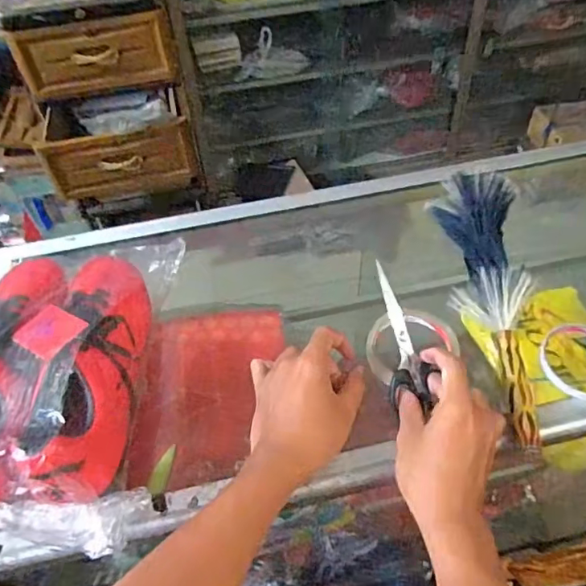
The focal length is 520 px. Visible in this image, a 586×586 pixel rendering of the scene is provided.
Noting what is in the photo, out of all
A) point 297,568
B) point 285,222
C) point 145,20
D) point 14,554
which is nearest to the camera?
point 14,554

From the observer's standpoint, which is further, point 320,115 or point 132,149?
point 320,115

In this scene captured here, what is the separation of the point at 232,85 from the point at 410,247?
34.04 inches

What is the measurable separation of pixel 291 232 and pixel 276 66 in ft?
1.880

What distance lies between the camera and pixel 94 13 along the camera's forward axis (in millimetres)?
1324

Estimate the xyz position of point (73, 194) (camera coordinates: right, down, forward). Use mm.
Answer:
(-644, -291, 1516)

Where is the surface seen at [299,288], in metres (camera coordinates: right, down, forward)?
(0.025, -0.016, 1.992)

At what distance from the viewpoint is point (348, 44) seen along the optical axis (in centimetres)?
170.0

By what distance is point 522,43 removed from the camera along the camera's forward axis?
183.2 cm

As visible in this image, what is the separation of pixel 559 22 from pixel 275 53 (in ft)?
3.333

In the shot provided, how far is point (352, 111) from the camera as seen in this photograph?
1851 mm

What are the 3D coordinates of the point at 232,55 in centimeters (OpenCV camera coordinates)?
(-19.2, -75.5, 163.6)

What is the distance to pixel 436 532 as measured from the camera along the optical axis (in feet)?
1.321

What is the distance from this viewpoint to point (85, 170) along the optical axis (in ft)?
4.688

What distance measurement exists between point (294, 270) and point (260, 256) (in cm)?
14.2

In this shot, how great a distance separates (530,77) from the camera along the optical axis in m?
1.916

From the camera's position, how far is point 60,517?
0.390 m

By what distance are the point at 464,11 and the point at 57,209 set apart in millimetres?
1507

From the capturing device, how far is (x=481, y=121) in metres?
1.942

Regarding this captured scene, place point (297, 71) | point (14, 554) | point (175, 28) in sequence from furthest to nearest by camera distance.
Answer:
point (297, 71), point (175, 28), point (14, 554)

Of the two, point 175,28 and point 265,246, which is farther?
point 265,246

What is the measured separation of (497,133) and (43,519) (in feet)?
6.630

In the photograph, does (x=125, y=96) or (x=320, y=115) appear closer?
(x=125, y=96)
